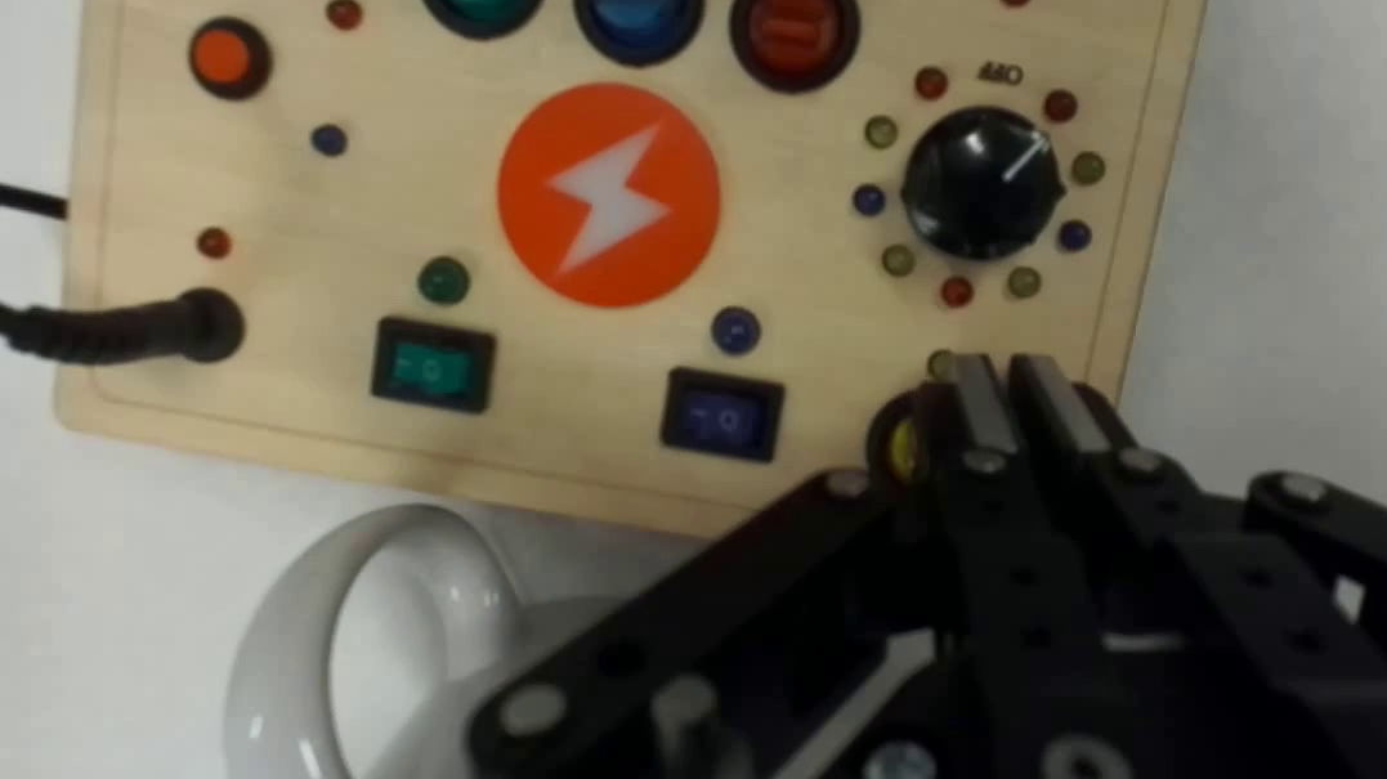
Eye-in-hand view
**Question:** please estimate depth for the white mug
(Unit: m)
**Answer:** About 0.131 meters.

